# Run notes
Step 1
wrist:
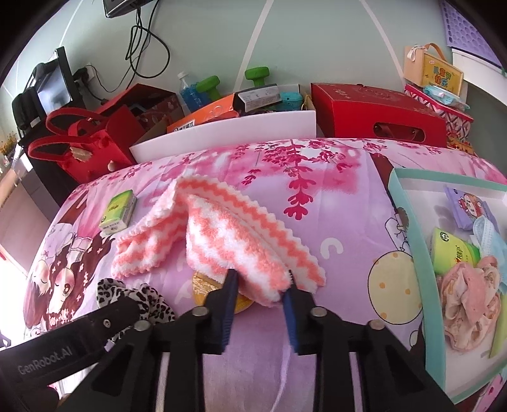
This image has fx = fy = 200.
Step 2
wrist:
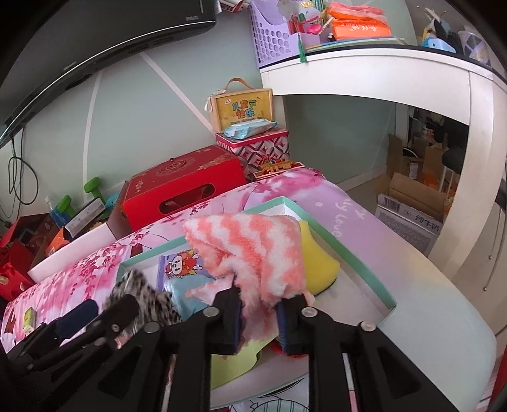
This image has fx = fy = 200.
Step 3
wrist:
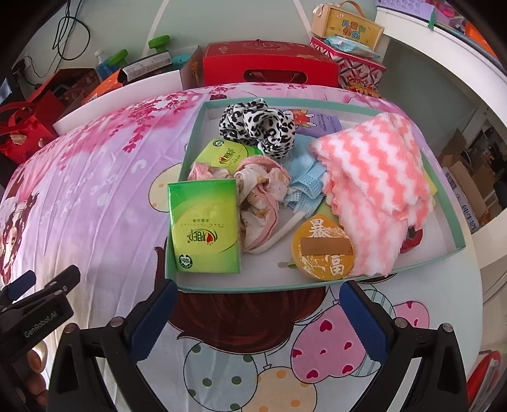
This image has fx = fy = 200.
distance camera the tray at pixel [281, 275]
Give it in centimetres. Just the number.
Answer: 15
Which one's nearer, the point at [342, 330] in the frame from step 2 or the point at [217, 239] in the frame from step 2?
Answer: point at [342, 330] in the frame from step 2
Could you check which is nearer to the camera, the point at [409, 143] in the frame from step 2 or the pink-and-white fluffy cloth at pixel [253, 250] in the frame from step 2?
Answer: pink-and-white fluffy cloth at pixel [253, 250] in the frame from step 2
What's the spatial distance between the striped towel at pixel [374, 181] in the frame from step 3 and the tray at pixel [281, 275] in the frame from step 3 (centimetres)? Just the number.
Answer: 10
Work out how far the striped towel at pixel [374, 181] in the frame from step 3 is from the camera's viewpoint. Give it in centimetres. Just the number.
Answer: 12
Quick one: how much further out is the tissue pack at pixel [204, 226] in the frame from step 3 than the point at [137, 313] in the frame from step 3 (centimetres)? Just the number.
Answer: 5
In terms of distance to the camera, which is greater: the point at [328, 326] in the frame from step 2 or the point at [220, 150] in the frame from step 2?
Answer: point at [220, 150] in the frame from step 2
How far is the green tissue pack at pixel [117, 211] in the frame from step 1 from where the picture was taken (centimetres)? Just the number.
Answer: 22
